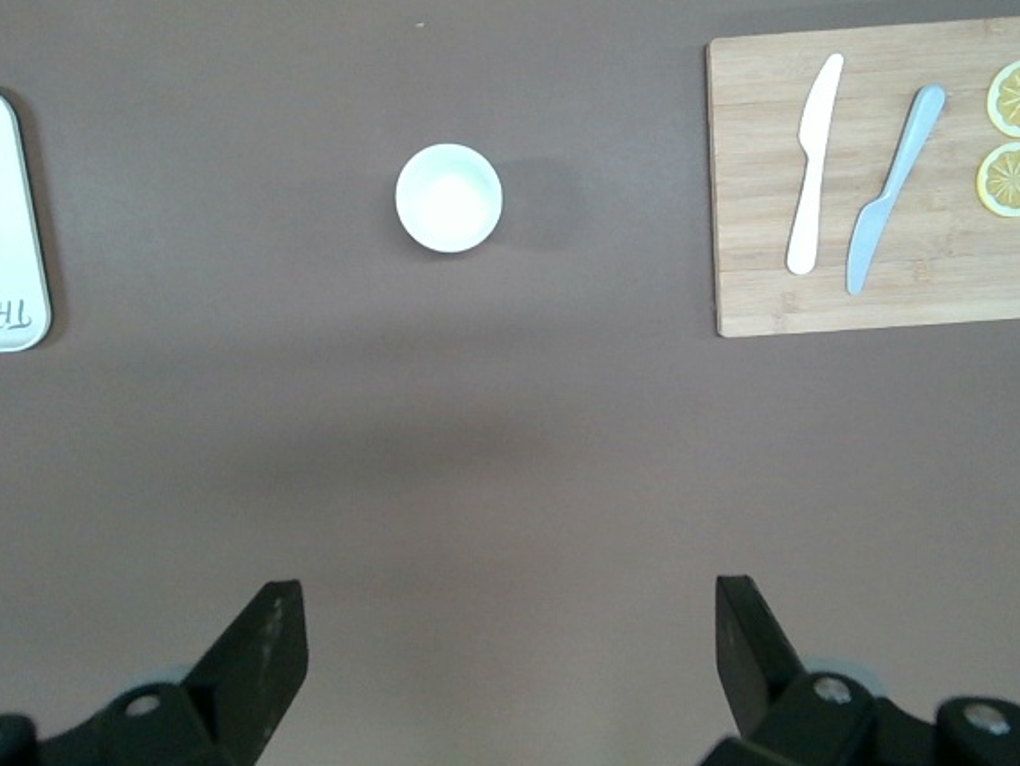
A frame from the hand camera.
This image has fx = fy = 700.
Give your best guess for how wide the cup near (449, 197) is. Measure in centimeters.
Answer: 8.0
